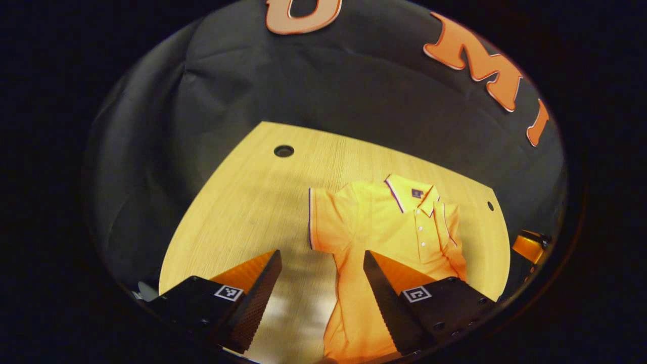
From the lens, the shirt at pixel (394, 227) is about 12.7 in away.
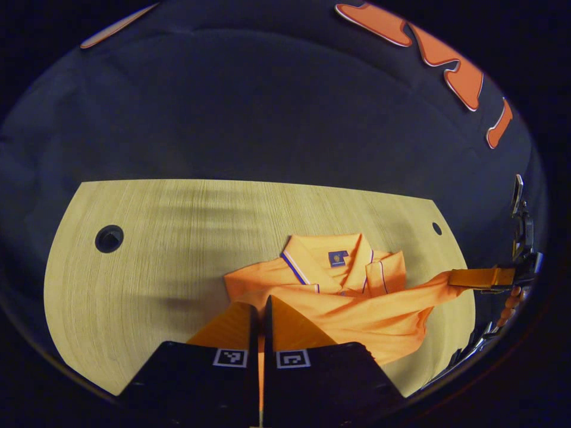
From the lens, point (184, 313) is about 7.3 in away.
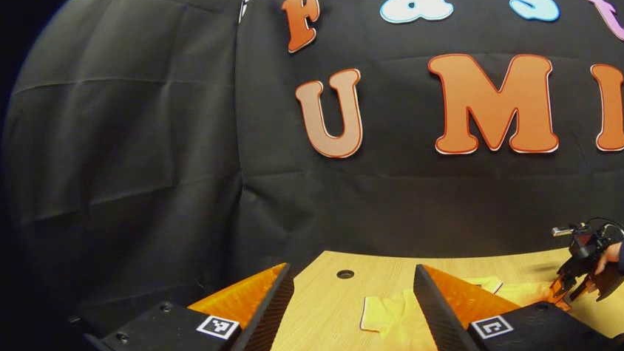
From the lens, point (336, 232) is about 34.4 in away.
